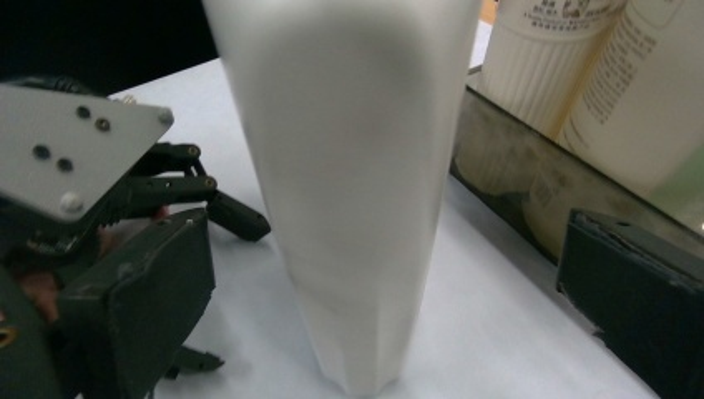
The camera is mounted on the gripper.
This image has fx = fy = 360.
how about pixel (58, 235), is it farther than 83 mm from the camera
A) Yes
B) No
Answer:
A) Yes
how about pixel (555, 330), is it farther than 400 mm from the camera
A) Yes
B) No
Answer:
B) No
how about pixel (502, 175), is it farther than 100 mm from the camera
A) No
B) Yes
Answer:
B) Yes
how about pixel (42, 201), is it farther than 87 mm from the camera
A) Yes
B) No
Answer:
A) Yes
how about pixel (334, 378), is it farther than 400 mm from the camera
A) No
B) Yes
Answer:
A) No
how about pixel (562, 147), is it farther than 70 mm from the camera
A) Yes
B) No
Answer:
A) Yes
